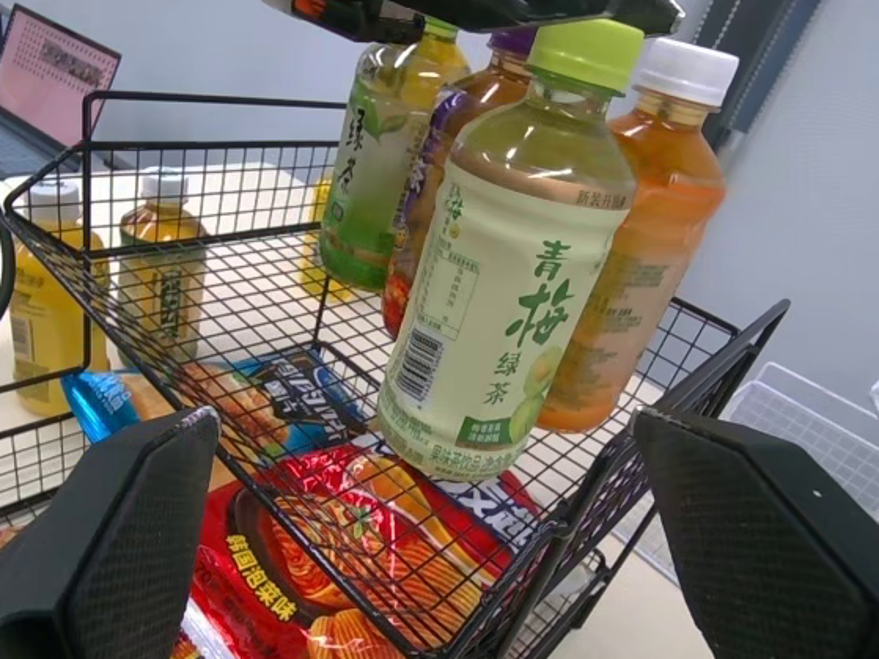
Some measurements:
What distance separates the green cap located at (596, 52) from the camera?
Approx. 16.2 cm
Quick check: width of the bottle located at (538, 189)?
Approx. 5.3 cm
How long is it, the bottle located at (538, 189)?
Approx. 14.9 cm
